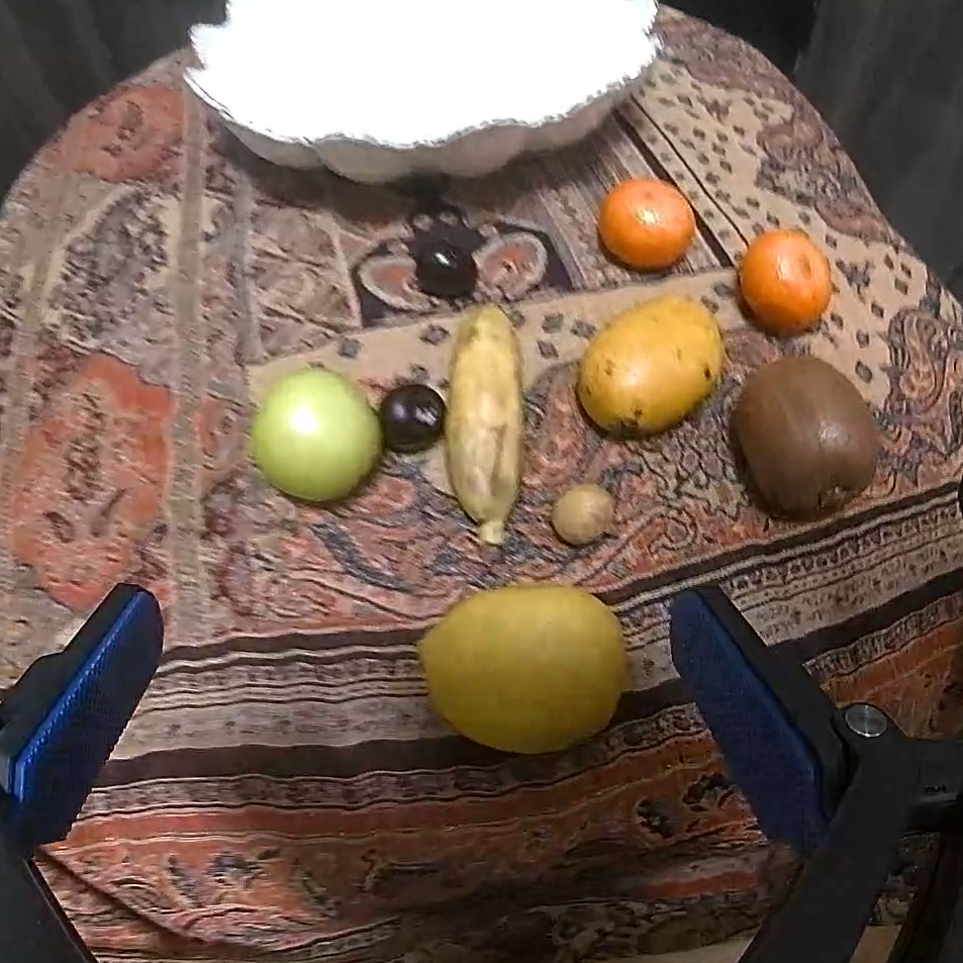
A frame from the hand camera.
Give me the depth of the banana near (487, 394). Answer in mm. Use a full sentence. The camera sees the banana near (487, 394) at a depth of 231 mm.
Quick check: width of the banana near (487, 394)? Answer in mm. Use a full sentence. The span of the banana near (487, 394) from edge to edge is 28 mm.
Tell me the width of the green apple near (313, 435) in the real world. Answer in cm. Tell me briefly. Edge to edge, the green apple near (313, 435) spans 4.6 cm.
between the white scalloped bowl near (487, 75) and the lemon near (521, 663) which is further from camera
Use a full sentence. Comparing the white scalloped bowl near (487, 75) with the lemon near (521, 663), the object at greater depth is the white scalloped bowl.
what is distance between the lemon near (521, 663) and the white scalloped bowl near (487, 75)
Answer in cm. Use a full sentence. Taking depth into account, the lemon near (521, 663) and the white scalloped bowl near (487, 75) are 26.9 cm apart.
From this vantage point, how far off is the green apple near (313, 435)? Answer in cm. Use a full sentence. The camera sees the green apple near (313, 435) at a depth of 21.6 cm.
